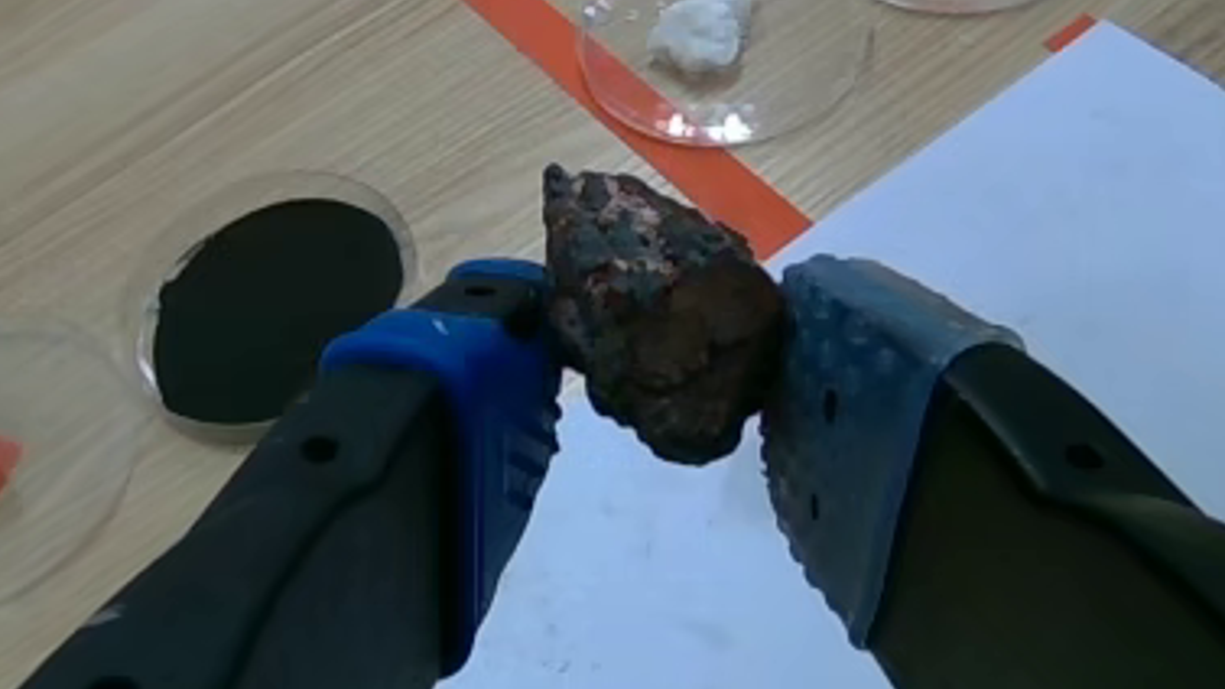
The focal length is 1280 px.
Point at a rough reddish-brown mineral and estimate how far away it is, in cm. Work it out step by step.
Pixel: (661, 297)
Endpoints: (548, 263), (770, 385)
Span in pixels = √((770 - 548)² + (385 - 263)²) = 253 px
True span ≈ 2.9 cm
Depth = focal length · true span / span in pixels = 1280 · 2.9 / 253 = 14.7 cm
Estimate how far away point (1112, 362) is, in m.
0.318
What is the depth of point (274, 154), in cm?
40.4
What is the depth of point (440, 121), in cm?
40.1
